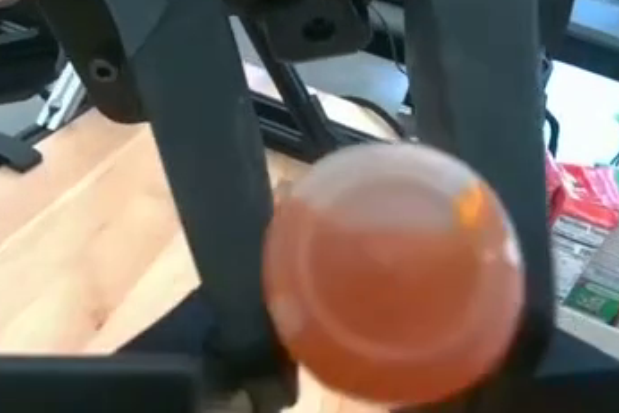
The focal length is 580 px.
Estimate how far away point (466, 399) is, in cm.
6.2
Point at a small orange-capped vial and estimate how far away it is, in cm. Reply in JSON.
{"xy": [373, 217], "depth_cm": 5.6}
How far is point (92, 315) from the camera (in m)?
0.356
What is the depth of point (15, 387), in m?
0.034
